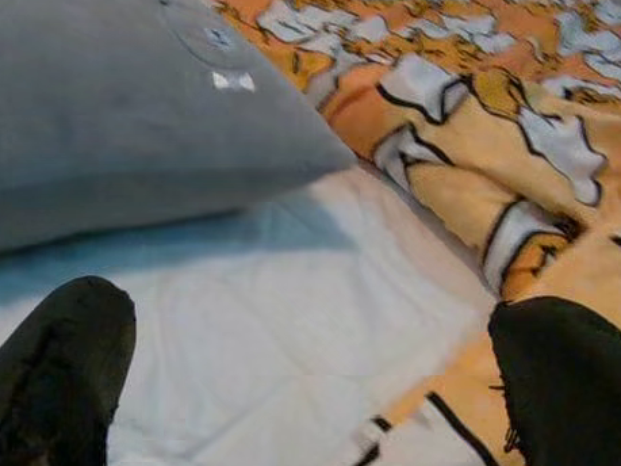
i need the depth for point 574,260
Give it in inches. 14.1 inches
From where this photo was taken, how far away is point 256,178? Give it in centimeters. 34.9 centimeters
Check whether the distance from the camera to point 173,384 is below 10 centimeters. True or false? False
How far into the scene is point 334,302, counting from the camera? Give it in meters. 0.367 meters
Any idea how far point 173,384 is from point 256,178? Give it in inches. 5.3 inches
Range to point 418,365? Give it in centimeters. 34.0 centimeters
